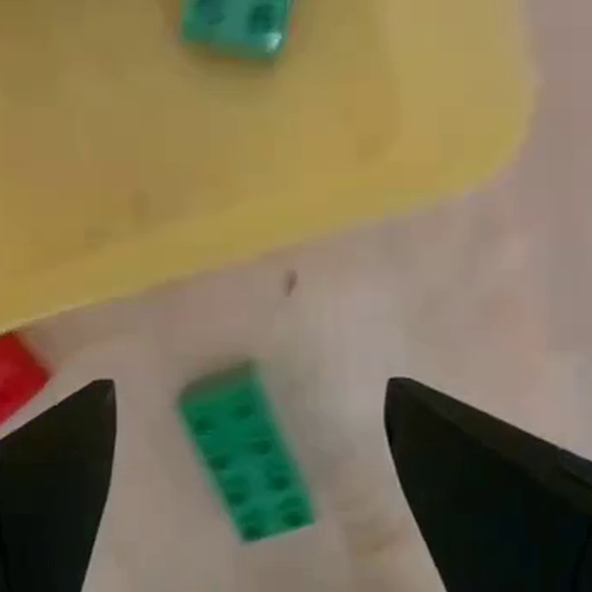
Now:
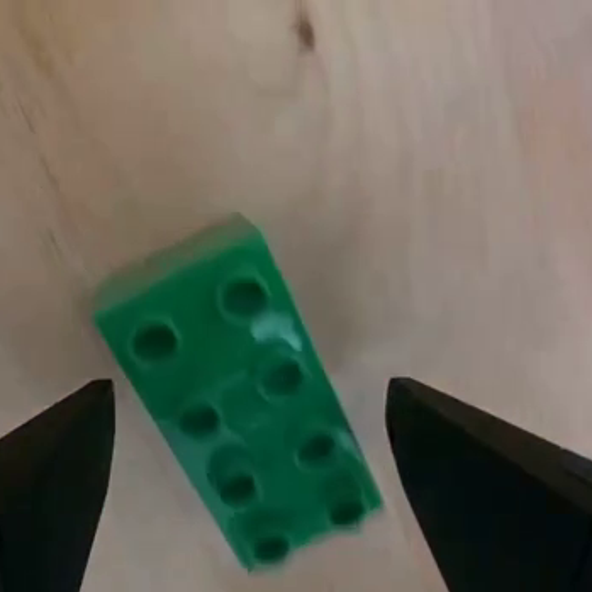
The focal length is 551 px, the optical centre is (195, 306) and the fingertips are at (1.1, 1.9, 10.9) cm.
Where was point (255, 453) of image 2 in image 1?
[246, 482]
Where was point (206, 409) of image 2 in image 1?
[222, 458]
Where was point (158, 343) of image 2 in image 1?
[205, 426]
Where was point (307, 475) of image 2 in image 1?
[273, 497]
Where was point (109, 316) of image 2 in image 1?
[185, 407]
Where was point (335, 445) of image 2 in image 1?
[290, 483]
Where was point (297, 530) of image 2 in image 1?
[267, 526]
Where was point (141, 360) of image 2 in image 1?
[197, 426]
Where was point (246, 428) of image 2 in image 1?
[242, 469]
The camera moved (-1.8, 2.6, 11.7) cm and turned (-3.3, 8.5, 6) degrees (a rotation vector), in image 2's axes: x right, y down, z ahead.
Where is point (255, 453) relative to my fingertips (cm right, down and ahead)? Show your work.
Match in image 1: (246, 482)
Lens distortion: small
Corrected for the turn = (246, 482) rotated by (3.3, -8.5, -6) degrees = (180, 445)
Shift in x = 180 - 255 = -75 px
Pixels from centre = 180 - 195 = -15 px
Depth = (focal length * move right - pixels from centre * move ahead) / shift = (551 * (-1.8) - (-15) * 11.7) / (-75) = (-991.8 - (-175.5)) / (-75) = -816.3 / (-75) = 10.9 cm
Right of the camera = (x - centre x) * depth / focal length = (255 - 195) * 10.9 / 551 = 1.2 cm
Down from the camera = (y - centre y) * depth / focal length = (453 - 306) * 10.9 / 551 = 2.9 cm
From the fingertips = (right, down, depth) - fingertips = (1.2, 2.9, 10.9) - (1.1, 1.9, 10.9) = (0.1, 1.0, 0.0) cm
Between the fingers? yes
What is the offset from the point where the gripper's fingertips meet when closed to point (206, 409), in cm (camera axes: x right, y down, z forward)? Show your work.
Match in image 1: (222, 458)
Lens distortion: small
Corrected for the turn = (222, 458) rotated by (3.3, -8.5, -6) degrees = (154, 425)
Shift in x = 154 - 206 = -52 px
Pixels from centre = 154 - 195 = -41 px
Depth = (focal length * move right - pixels from centre * move ahead) / shift = (551 * (-1.8) - (-41) * 11.7) / (-52) = (-991.8 - (-479.7)) / (-52) = -512.1 / (-52) = 9.8 cm
Right of the camera = (x - centre x) * depth / focal length = (206 - 195) * 9.8 / 551 = 0.2 cm
Down from the camera = (y - centre y) * depth / focal length = (409 - 306) * 9.8 / 551 = 1.8 cm
From the fingertips = (right, down, depth) - fingertips = (0.2, 1.8, 9.8) - (1.1, 1.9, 10.9) = (-0.9, -0.1, -1.1) cm
Between the fingers? yes
